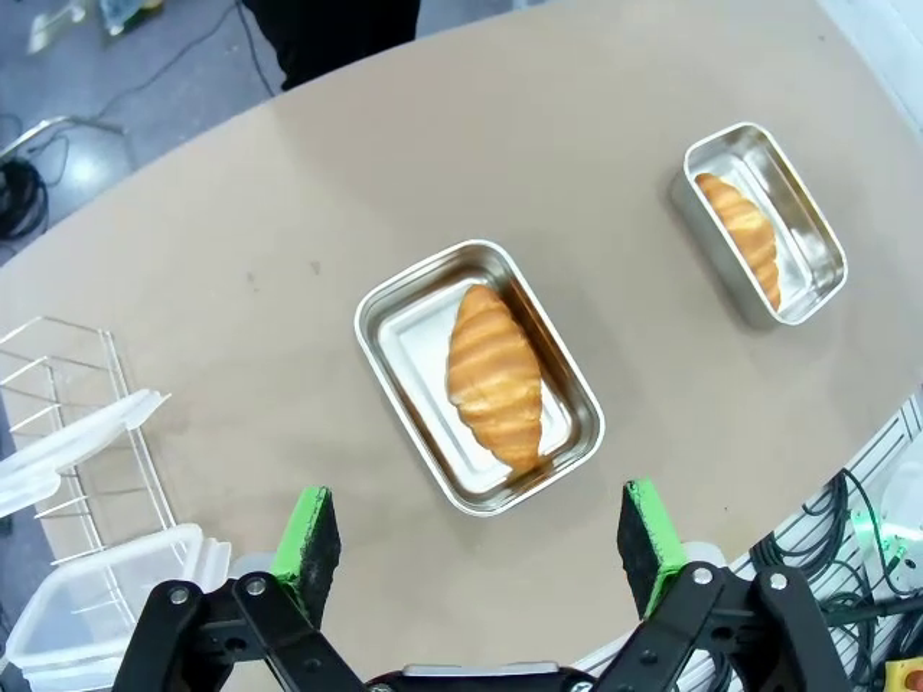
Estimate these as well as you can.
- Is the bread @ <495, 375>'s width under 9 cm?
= Yes
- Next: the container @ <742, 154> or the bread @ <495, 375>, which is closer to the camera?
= bread
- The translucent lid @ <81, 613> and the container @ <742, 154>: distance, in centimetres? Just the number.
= 77.9
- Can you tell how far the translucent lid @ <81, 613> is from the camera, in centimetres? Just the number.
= 33.0
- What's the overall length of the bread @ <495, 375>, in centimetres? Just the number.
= 12.4
